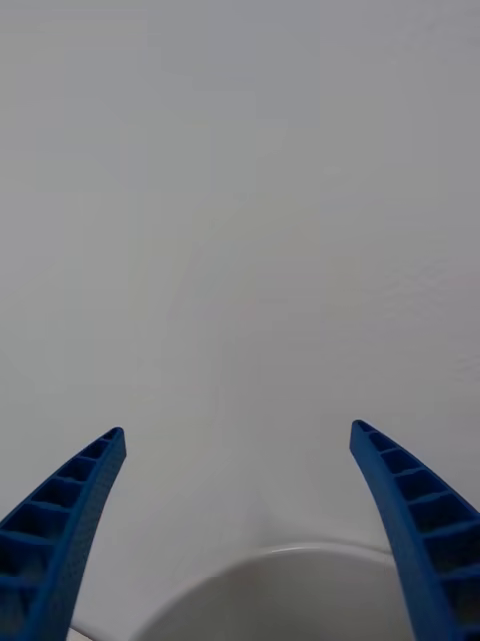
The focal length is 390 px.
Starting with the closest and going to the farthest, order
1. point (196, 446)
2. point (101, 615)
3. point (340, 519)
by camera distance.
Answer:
point (340, 519)
point (196, 446)
point (101, 615)

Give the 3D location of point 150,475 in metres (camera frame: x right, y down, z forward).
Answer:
(-0.058, 0.101, 0.257)

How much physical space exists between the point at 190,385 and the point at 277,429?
5.7 cm

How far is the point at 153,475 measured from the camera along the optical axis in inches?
10.09

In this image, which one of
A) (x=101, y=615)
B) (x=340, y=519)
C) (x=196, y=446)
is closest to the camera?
(x=340, y=519)

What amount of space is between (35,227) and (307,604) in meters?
0.294

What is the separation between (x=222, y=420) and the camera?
0.226m

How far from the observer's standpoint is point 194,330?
23.0cm

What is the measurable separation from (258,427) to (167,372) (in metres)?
0.065

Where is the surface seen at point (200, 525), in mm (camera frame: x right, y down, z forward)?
(-25, 131, 252)

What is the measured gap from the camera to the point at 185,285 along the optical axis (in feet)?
0.754

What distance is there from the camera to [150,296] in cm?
24.0

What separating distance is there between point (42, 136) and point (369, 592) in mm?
339

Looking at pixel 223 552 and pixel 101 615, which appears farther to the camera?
pixel 101 615

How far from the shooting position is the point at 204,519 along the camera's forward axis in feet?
0.818

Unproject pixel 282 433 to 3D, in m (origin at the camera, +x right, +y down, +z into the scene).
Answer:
(0.024, 0.061, 0.215)

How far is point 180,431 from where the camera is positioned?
240 mm

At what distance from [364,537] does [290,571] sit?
5.0 centimetres

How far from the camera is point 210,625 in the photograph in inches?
8.76

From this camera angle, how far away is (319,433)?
207 millimetres

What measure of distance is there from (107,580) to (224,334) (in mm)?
211

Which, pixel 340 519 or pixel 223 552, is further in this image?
pixel 223 552
